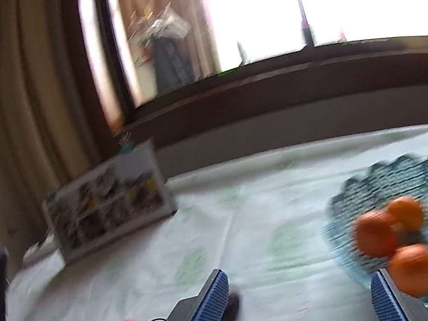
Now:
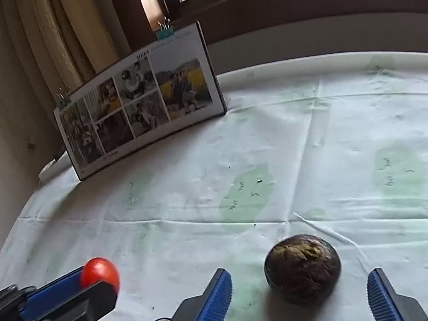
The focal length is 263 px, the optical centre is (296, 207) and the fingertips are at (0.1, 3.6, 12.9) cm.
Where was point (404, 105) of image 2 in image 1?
[301, 191]
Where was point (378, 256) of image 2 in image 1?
[266, 293]
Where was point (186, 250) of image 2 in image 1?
[153, 305]
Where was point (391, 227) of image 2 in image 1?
[276, 275]
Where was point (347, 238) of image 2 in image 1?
[249, 285]
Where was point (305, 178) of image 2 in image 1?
[226, 254]
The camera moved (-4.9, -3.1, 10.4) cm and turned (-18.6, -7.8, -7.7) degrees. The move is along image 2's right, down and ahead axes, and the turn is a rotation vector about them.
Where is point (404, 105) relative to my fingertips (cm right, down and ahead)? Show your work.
In image 1: (301, 191)
Lens distortion: too large to triangulate
Depth ≈ 25.5 cm
Right of the camera ≈ 11.8 cm
Down from the camera ≈ -11.2 cm
From the fingertips = (right, down, depth) − fingertips = (11.8, -11.2, 25.5) − (0.1, 3.6, 12.9) = (11.7, -14.8, 12.6) cm
If I closed now, would that point be between the fingertips? no
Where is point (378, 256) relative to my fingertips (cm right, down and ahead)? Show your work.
In image 1: (266, 293)
Lens distortion: too large to triangulate
Depth ≈ 14.9 cm
Right of the camera ≈ 4.9 cm
Down from the camera ≈ 2.9 cm
From the fingertips = (right, down, depth) − fingertips = (4.9, 2.9, 14.9) − (0.1, 3.6, 12.9) = (4.8, -0.7, 2.0) cm
If I closed now, would that point be between the fingertips? no
